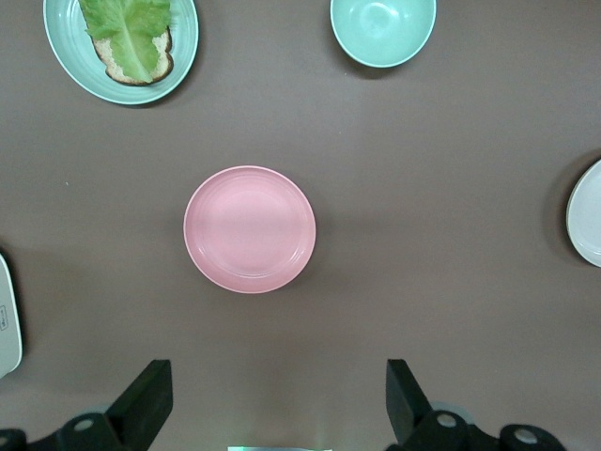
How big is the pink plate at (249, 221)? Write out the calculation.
True size ~ 19.7 cm
Opposite edges: (184, 229), (315, 229)
Size in the image = 315 - 184 = 131 px
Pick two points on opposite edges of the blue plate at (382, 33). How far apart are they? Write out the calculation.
True size ~ 12.1 cm
Opposite edges: (335, 33), (429, 33)
Size in the image = 429 - 335 = 94 px
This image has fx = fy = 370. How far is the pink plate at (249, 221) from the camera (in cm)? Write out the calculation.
Depth = focal length * true size / size in the image = 370 * 19.7 / 131 = 55.6 cm
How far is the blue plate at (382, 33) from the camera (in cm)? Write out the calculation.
Depth = focal length * true size / size in the image = 370 * 12.1 / 94 = 47.6 cm
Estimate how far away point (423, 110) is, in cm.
53.4
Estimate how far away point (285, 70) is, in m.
0.518
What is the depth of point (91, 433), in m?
0.099
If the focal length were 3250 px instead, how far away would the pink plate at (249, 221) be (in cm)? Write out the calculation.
Depth = focal length * true size / size in the image = 3250 * 19.7 / 131 = 488.7 cm
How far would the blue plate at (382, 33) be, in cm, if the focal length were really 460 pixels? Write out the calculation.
Depth = focal length * true size / size in the image = 460 * 12.1 / 94 = 59.2 cm
